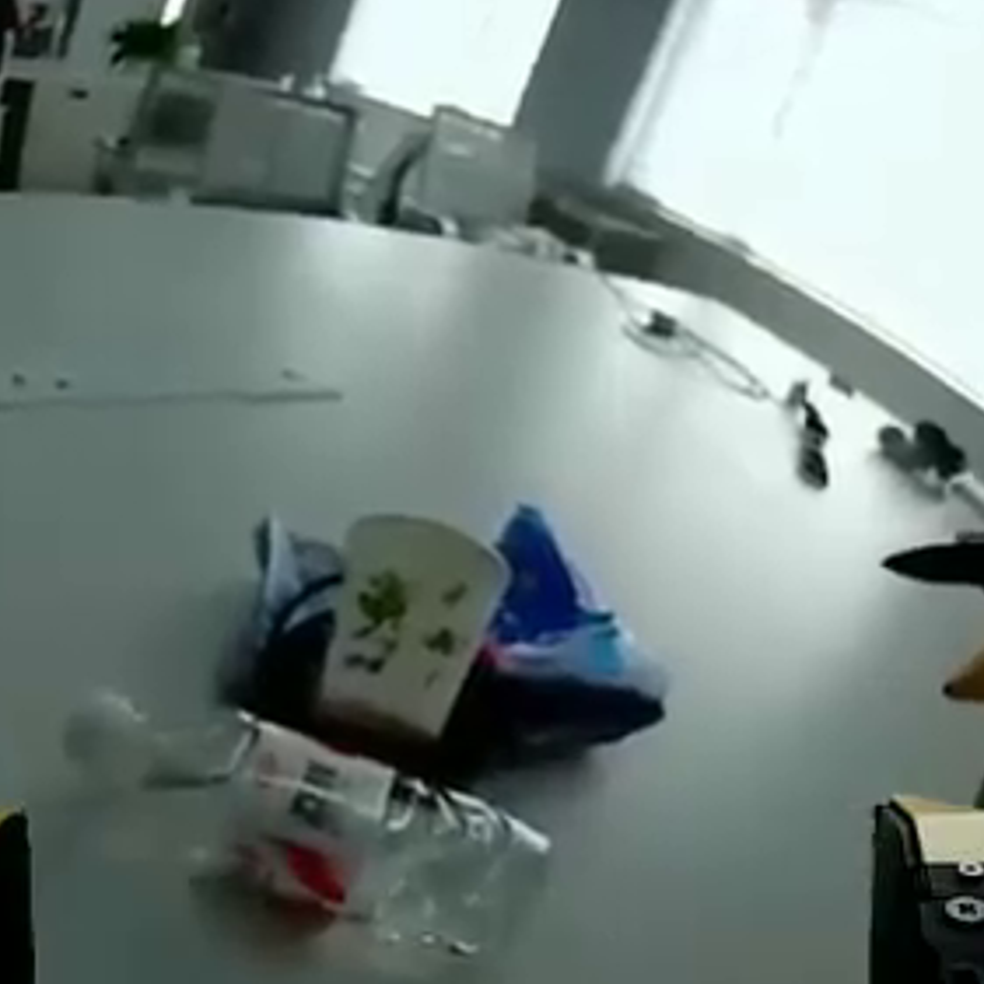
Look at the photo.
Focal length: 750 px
Approaching the blue packet at 569,642 to sweep it over to the tipped paper cup: come at it from the left or right, in camera terms?

right

Moving leftward in the image from the blue packet at 569,642, is the gripper heading toward or away from the tipped paper cup?

toward

